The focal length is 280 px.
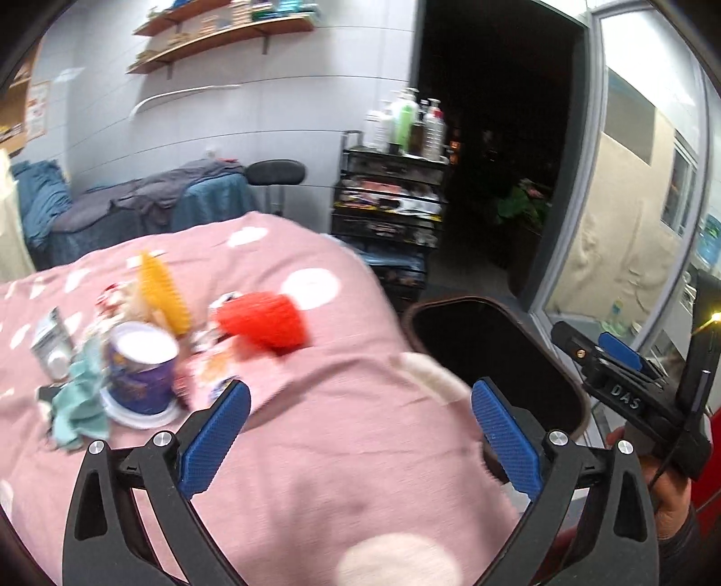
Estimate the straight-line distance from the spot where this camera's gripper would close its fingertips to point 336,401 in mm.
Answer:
74

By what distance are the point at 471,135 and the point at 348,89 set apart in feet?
7.591

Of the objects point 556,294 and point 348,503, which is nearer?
point 348,503

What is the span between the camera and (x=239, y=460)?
0.140m

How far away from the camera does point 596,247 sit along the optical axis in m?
1.232

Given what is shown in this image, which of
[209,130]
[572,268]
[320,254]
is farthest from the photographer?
[572,268]

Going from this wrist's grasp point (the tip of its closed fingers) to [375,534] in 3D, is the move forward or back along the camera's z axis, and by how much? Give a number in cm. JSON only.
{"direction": "back", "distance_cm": 2.0}

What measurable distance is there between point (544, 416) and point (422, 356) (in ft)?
0.967

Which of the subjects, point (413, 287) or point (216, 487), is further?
point (413, 287)

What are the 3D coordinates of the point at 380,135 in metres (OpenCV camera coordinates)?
(0.065, -0.593, 0.855)

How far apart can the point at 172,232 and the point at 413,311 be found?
89.6 cm

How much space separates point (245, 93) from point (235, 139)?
0.264 m

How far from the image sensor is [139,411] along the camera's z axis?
161 millimetres

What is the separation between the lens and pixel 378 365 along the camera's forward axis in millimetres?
208

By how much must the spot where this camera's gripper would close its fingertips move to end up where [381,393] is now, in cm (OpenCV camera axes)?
(1.4, 3.2, 6.6)

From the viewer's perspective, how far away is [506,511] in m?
0.136

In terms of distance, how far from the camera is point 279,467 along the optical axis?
5.44 inches

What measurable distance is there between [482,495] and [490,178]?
335.3 centimetres

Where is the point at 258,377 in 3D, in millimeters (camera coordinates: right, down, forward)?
(-79, 58, 197)

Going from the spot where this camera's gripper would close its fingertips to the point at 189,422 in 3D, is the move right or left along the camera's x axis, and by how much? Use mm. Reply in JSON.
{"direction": "left", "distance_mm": 57}

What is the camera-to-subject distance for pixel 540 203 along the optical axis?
1.857m

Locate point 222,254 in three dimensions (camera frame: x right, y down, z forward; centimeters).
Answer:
(-19.7, -6.9, 35.4)

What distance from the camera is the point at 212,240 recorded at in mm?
392

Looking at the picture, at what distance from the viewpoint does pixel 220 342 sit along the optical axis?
0.260 m

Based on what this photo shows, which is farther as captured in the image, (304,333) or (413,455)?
(304,333)

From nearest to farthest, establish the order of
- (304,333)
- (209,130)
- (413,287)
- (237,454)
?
(237,454) → (304,333) → (413,287) → (209,130)

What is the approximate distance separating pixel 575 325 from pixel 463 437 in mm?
1813
